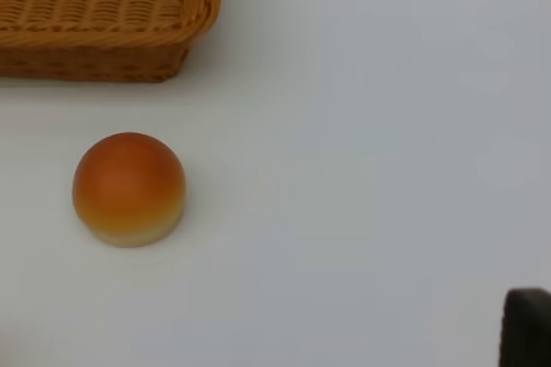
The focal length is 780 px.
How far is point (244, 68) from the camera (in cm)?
55.2
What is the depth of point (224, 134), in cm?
51.0
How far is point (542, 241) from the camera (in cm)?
45.4
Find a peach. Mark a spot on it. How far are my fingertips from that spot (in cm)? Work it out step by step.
Where the fingertips would meet: at (232, 330), depth ≈ 12.0 cm
Peach: at (128, 188), depth ≈ 40.3 cm
Forward = object depth - fingertip depth = 40.3 - 12.0 = 28.3 cm
Right of the fingertips ≈ -4.8 cm
Down from the fingertips ≈ -0.3 cm
Total distance = sqrt(forward^2 + right^2 + down^2) = sqrt(28.3^2 + (-4.8)^2 + (-0.3)^2) = 28.7 cm
